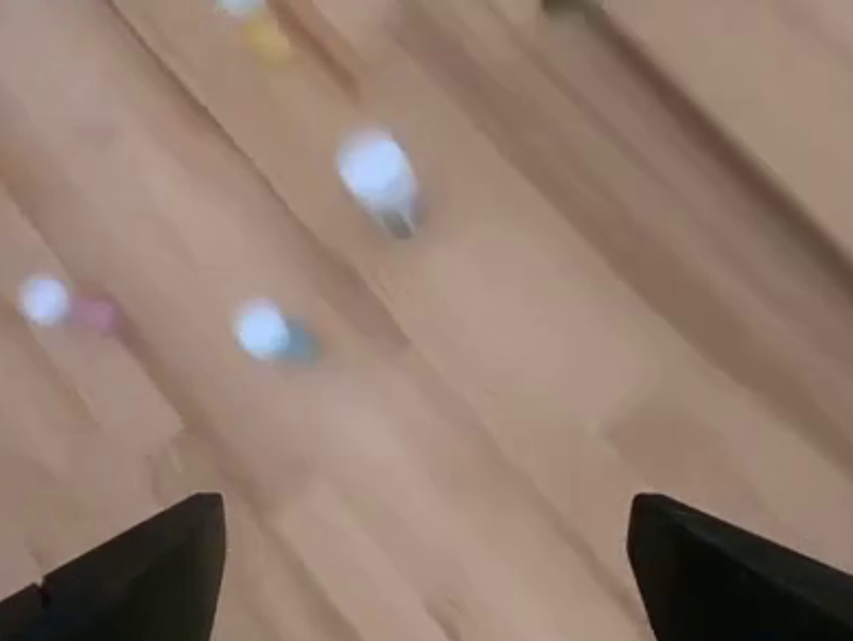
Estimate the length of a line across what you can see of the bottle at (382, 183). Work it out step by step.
Actual span ~ 3.0 cm
Edges: (360, 202), (407, 163)
Span in pixels = sqrt((407 - 360)**2 + (202 - 163)**2) = 61 px
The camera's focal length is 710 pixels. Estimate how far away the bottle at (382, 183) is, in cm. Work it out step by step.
Depth = focal length * actual span / span in pixels = 710 * 3.0 / 61 = 34.9 cm
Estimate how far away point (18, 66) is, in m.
0.485
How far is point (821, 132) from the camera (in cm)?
33.5
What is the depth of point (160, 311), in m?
0.452
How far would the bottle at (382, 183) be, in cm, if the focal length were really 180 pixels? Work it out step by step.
Depth = focal length * actual span / span in pixels = 180 * 3.0 / 61 = 8.9 cm
